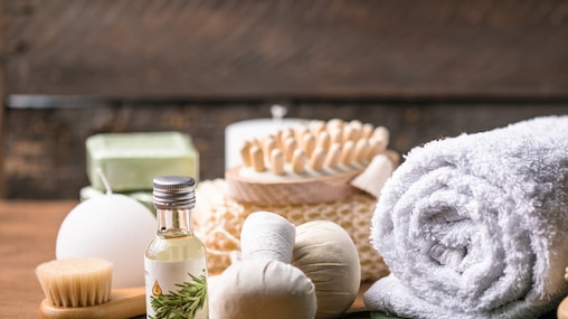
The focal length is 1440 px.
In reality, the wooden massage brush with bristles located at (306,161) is 6.0 cm wide.
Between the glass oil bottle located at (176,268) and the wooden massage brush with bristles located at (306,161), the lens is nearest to the glass oil bottle.
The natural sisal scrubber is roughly 16.0 cm across.
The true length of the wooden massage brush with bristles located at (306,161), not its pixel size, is 12.4 cm.
